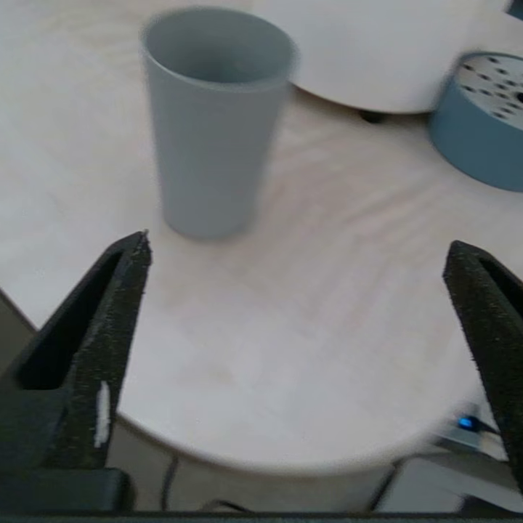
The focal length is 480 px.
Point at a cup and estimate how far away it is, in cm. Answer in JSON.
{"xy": [216, 120], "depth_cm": 23.0}
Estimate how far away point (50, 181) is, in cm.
32.8
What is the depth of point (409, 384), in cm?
26.0
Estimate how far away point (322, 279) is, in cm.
30.1
